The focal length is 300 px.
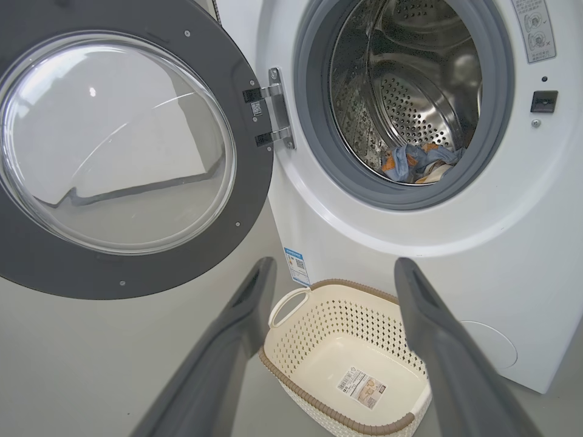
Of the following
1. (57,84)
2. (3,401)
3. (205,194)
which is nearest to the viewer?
(57,84)

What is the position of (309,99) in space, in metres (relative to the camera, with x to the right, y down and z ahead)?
(0.030, -0.198, 0.492)

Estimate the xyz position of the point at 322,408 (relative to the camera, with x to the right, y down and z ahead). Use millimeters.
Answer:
(40, 243, 378)

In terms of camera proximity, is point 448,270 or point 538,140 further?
point 448,270

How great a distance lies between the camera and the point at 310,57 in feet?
1.468

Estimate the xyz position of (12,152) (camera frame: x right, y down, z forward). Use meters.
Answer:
(-0.319, -0.076, 0.362)

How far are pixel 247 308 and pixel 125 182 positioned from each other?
0.421 meters

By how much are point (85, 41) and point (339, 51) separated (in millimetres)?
363

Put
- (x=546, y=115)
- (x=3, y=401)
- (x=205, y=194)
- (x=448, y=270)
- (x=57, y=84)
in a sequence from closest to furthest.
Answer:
1. (x=546, y=115)
2. (x=57, y=84)
3. (x=448, y=270)
4. (x=205, y=194)
5. (x=3, y=401)

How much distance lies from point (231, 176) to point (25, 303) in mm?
880

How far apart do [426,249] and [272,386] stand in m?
0.381

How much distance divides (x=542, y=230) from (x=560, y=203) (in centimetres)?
4.0

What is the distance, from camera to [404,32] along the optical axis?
598mm

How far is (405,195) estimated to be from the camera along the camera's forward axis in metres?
0.440

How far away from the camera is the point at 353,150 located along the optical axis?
566 mm

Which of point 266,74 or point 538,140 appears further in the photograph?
point 266,74

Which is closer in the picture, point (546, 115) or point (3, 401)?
point (546, 115)

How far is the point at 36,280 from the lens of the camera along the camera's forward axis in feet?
1.331

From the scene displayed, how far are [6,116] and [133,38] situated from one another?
167 mm

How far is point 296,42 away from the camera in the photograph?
444 millimetres

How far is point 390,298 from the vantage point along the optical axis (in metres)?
0.510

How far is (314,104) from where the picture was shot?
0.503 meters

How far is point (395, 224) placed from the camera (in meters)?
0.479
